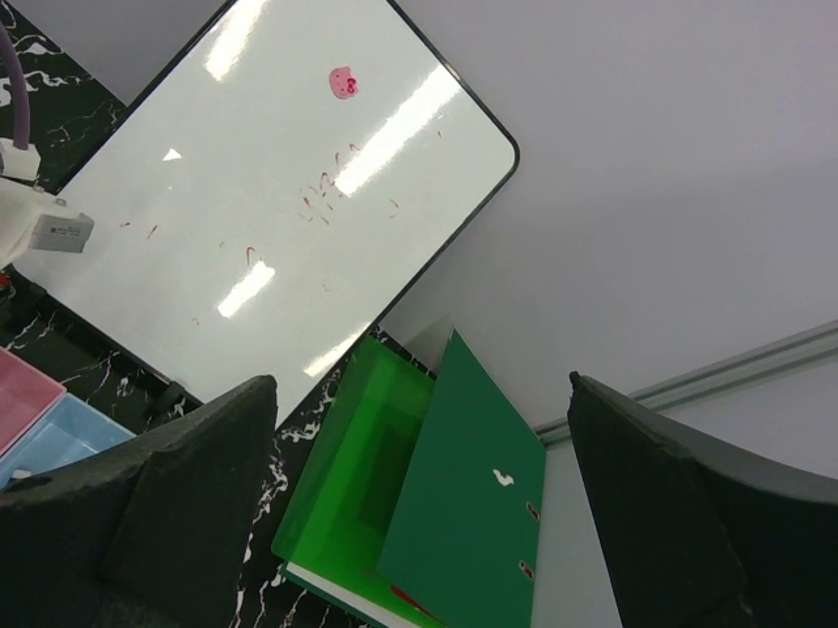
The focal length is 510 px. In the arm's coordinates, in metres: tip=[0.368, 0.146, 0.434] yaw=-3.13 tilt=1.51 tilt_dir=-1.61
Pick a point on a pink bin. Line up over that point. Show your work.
Pink bin: pixel (30, 393)
Spot straight below the gripper: (80, 576)
Error right in the picture: about -0.086 m
Error up in the picture: about 0.120 m
Picture right, in the arm's axes = (cos(yaw), sin(yaw)) = (cos(-3.13), sin(-3.13)) = (-1.000, -0.012)
Picture up, in the arm's axes = (-sin(yaw), cos(yaw)) = (0.012, -1.000)
Move = error right * picture right + error up * picture up = -0.086 * (-1.000, -0.012) + 0.120 * (0.012, -1.000) = (0.087, -0.119) m
New position = tip + move = (0.368, 0.146) + (0.087, -0.119) = (0.455, 0.027) m
Distance to move = sqrt(0.087^2 + (-0.119)^2) = 0.147 m
Already lined up (within 0.02 m)? 0.147 >= 0.02, so no
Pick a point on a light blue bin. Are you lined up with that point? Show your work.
Light blue bin: pixel (73, 431)
Spot straight below the gripper: (80, 576)
Error right in the picture: about -0.046 m
Error up in the picture: about 0.105 m
Picture right, in the arm's axes = (cos(yaw), sin(yaw)) = (cos(-3.13), sin(-3.13)) = (-1.000, -0.012)
Picture up, in the arm's axes = (-sin(yaw), cos(yaw)) = (0.012, -1.000)
Move = error right * picture right + error up * picture up = -0.046 * (-1.000, -0.012) + 0.105 * (0.012, -1.000) = (0.047, -0.104) m
New position = tip + move = (0.368, 0.146) + (0.047, -0.104) = (0.415, 0.042) m
Distance to move = sqrt(0.047^2 + (-0.104)^2) = 0.114 m
Lined up (within 0.02 m)? 0.114 >= 0.02, so no
